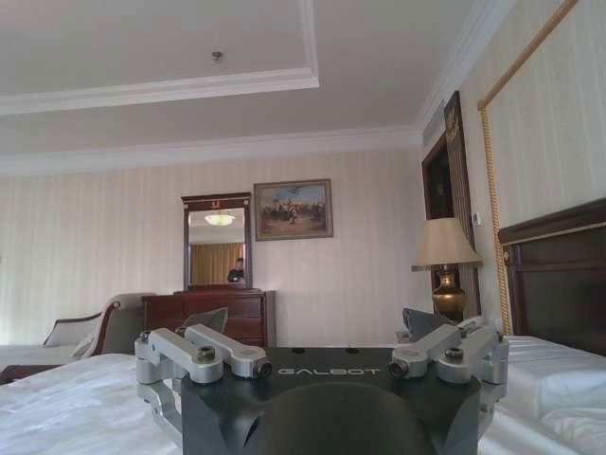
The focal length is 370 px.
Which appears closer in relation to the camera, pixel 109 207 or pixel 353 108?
pixel 353 108

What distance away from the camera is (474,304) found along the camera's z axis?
7.908 ft

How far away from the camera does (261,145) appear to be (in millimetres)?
3875

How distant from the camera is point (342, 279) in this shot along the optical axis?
3616mm

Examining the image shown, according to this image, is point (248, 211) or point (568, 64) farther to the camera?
point (248, 211)

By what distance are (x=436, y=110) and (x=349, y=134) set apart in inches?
36.38

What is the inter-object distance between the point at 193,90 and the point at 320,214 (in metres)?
1.618

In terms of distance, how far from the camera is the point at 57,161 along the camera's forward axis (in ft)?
13.278

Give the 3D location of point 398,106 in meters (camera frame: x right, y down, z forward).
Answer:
(0.889, -1.110, 3.314)

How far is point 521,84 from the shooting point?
1.738 meters

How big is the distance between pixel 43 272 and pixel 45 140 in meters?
1.379

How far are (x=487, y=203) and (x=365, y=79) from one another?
1343 mm

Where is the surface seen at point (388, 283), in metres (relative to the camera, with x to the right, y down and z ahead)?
(0.861, 0.512, 3.563)

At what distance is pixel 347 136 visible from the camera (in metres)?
3.795

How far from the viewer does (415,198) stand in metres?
3.645

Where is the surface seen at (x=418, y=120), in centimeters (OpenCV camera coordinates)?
(115.2, -106.0, 357.7)

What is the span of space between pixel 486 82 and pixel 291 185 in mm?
2063

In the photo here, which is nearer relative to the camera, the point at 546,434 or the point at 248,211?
the point at 546,434

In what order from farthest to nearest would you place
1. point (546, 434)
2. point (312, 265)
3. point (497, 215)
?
point (312, 265), point (497, 215), point (546, 434)

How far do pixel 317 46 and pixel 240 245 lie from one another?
202.1 centimetres

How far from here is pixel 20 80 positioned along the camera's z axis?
2843 mm

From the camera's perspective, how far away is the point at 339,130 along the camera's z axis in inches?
147.57

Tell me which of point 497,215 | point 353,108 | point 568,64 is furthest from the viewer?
point 353,108
